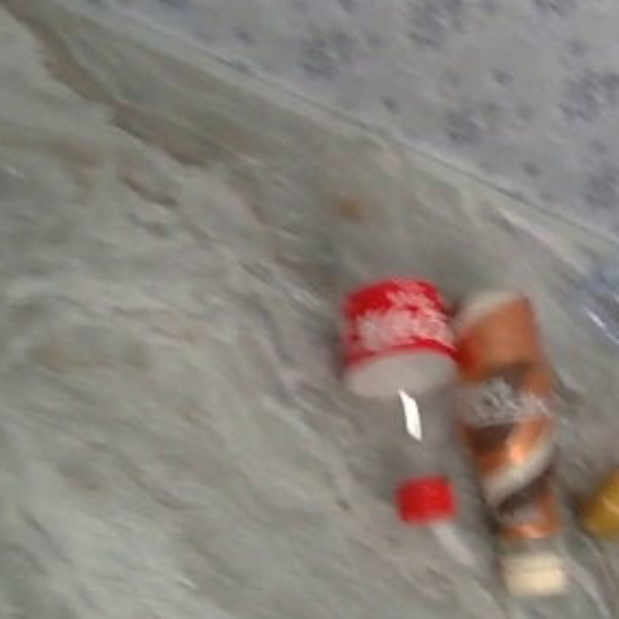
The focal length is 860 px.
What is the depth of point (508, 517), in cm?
46.0
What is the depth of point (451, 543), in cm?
47.3
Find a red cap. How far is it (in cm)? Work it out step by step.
Pixel: (423, 497)
Opposite edges: (396, 503), (453, 497)
Apparent span = √((453 − 396)² + (503 − 497)²) = 57 px
Real span ≈ 2.9 cm
Depth = focal length × real span ÷ apparent span = 860 × 2.9 ÷ 57 = 43.8 cm
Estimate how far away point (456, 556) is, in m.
0.47
